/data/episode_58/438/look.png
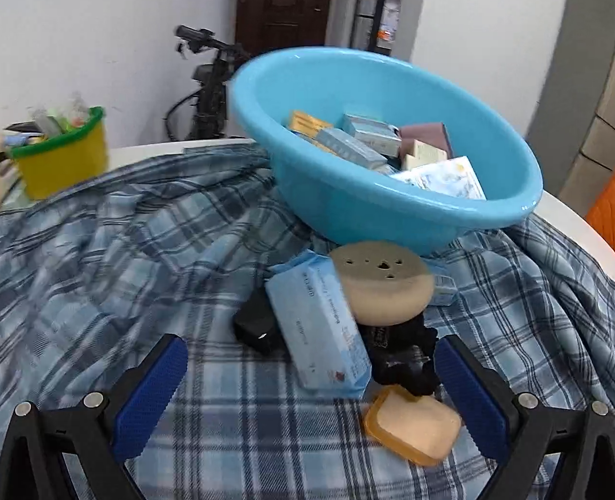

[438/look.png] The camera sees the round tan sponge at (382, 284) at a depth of 184 millimetres.
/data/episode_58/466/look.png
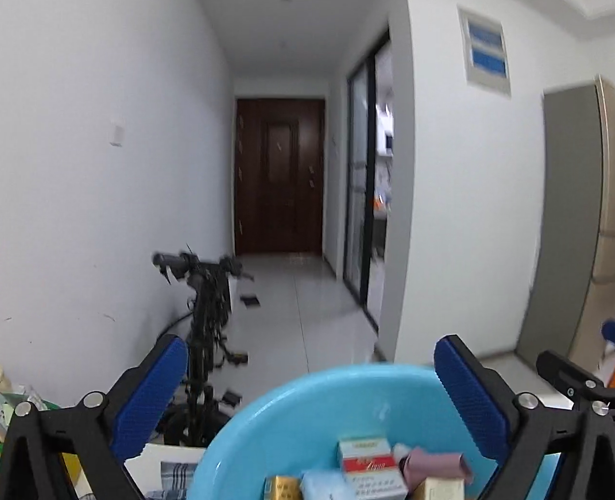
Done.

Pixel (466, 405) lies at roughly 77 millimetres from the camera.
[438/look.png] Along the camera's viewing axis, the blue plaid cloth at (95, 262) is 209 millimetres out.
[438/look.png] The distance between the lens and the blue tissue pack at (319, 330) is 157 millimetres.
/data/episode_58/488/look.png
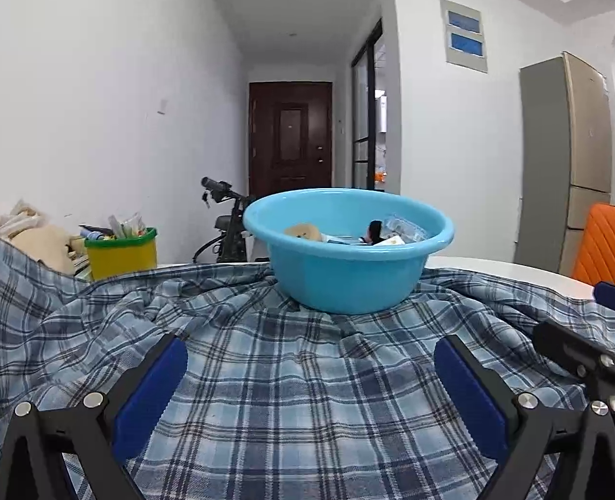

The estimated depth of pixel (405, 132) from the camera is 1528 millimetres.
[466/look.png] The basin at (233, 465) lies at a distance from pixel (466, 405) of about 192 millimetres.
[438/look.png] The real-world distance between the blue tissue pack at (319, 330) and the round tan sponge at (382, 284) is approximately 53 millimetres.
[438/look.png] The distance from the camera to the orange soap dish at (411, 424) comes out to 148 millimetres.
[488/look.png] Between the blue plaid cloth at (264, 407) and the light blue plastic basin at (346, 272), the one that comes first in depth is the blue plaid cloth.
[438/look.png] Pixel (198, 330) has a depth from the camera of 185 millimetres.
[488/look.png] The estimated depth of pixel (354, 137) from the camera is 3111 millimetres.
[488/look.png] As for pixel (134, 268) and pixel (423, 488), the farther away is pixel (134, 268).
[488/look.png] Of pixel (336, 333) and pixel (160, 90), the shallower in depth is pixel (336, 333).
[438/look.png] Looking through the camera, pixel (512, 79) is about 1199 millimetres away.
